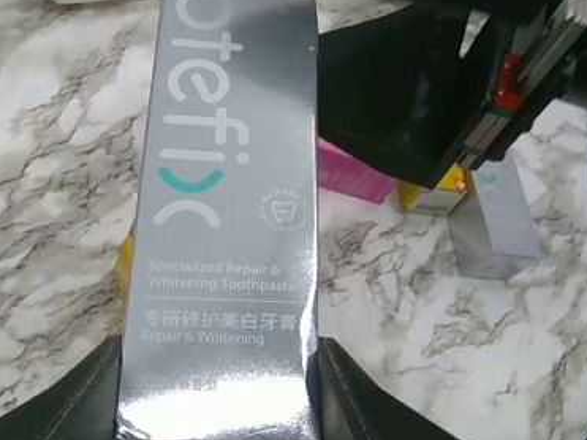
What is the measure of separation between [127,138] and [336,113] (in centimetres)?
22.2

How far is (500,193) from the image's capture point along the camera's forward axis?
461 mm

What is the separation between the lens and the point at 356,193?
0.453 m

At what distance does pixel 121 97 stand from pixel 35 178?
0.087 meters

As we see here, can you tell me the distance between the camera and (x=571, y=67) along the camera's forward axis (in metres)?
0.173

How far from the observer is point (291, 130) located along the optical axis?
16.0 cm

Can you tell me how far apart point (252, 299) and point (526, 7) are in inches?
3.77

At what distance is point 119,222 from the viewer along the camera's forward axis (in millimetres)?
375

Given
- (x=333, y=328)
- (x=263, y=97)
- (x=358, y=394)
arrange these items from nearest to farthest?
(x=358, y=394)
(x=263, y=97)
(x=333, y=328)

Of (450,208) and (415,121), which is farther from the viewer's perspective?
(450,208)

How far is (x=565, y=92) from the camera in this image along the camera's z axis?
203mm

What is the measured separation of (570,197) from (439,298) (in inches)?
7.40

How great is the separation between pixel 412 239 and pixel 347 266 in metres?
0.062

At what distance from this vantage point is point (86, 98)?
1.347 ft

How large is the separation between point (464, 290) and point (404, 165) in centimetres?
24.7

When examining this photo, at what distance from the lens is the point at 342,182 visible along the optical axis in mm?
443

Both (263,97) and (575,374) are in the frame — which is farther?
(575,374)

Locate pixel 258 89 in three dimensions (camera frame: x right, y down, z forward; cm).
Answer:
(-0.9, -3.4, 16.5)

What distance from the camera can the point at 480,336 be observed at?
43.6cm

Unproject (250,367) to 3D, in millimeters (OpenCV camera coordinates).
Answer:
(-9, 31, 127)

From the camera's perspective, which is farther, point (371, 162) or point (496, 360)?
point (496, 360)

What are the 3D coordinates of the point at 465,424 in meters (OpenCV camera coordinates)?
(0.111, 0.133, 0.397)

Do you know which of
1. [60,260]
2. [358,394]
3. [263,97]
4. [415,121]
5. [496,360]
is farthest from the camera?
[496,360]
